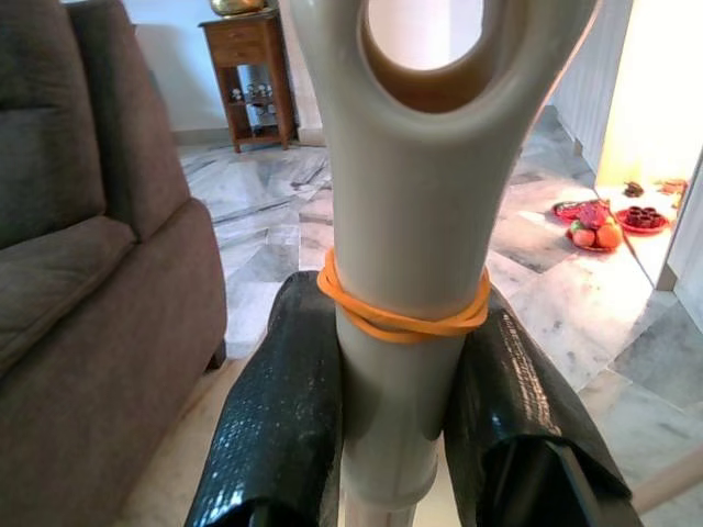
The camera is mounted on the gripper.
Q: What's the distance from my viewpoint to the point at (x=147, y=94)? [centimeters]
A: Around 86.2 cm.
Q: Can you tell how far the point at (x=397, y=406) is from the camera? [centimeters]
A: Around 7.3 cm.
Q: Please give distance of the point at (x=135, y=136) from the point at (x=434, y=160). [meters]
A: Around 0.894 m.
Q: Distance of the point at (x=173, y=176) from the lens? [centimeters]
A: Around 93.5 cm.
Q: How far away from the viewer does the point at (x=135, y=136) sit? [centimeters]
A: Around 83.3 cm.
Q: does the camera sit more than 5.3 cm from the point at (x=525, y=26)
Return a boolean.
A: True
